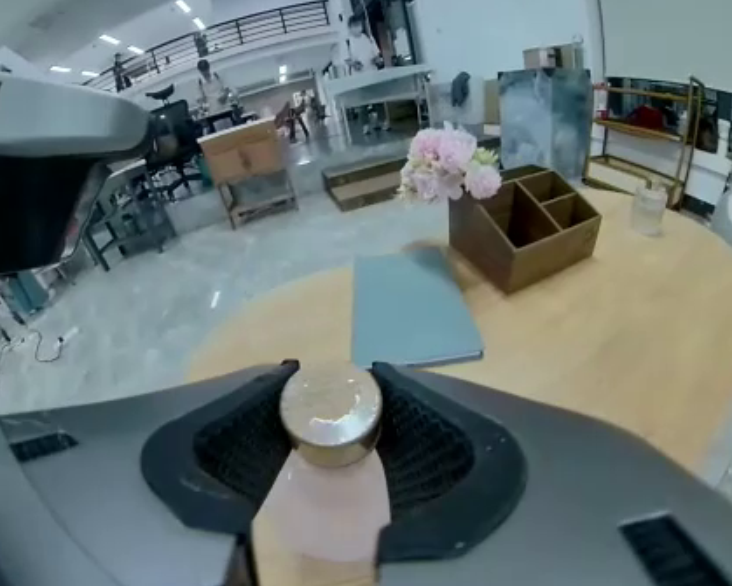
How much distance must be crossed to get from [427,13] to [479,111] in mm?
1716

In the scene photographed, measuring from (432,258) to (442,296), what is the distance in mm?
93

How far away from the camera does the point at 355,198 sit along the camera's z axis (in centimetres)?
180.3

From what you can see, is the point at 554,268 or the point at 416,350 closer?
the point at 416,350

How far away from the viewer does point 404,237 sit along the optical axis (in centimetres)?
143.5

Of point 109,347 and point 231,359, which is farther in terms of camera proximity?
point 109,347

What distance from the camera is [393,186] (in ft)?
6.041

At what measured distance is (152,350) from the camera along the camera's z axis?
1.080 meters

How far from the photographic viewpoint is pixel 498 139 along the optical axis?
7.304 ft

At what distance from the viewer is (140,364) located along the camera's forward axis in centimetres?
102.0

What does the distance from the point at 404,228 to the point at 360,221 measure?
324 mm

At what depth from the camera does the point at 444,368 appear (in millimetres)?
291

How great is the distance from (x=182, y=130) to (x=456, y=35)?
3424 mm

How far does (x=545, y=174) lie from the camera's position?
371 mm

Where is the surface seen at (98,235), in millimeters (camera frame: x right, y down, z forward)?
(-2756, -435, 1867)

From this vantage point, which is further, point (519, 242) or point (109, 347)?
point (109, 347)

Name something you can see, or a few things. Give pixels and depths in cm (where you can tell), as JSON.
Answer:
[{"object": "small container", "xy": [332, 420]}, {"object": "wooden organiser", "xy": [524, 226], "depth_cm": 38.0}]

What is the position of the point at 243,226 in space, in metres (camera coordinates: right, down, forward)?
(-1.034, -0.533, 2.003)
